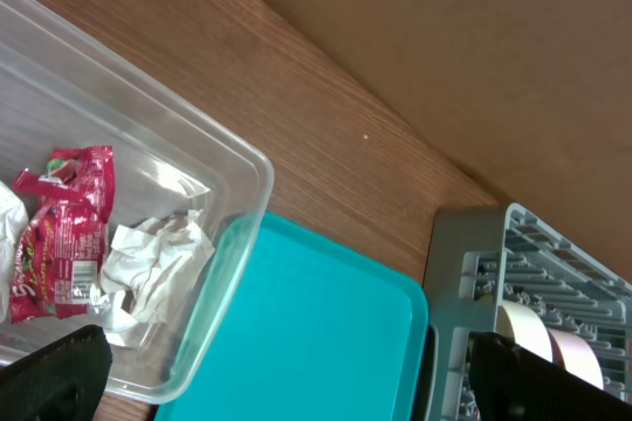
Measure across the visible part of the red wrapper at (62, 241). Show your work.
Physical size ≈ 12.4 cm
Edges: (61, 317), (64, 150)
Size in the image = √((64 − 61)² + (317 − 150)²) = 167 px
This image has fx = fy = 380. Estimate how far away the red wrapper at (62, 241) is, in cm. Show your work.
Distance = focal length × physical size ÷ size in the image = 380 × 12.4 ÷ 167 = 28.2 cm
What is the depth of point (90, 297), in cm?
29.4
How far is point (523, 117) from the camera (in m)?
0.451
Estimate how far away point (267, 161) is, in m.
0.291
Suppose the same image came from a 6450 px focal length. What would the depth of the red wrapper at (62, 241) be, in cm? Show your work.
Distance = focal length × physical size ÷ size in the image = 6450 × 12.4 ÷ 167 = 478.9 cm
